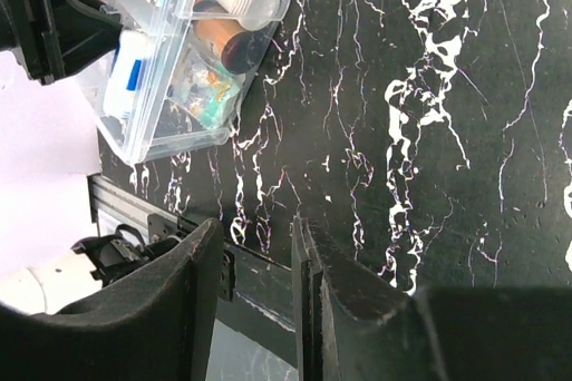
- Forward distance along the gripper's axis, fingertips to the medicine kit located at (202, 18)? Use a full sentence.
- The remaining forward travel before the fingers are even with the medicine kit located at (202, 18) is 24.3 centimetres.
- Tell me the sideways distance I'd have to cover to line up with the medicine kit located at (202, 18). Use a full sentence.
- The left-right offset of the medicine kit located at (202, 18) with respect to the end effector is 5.1 centimetres to the left.
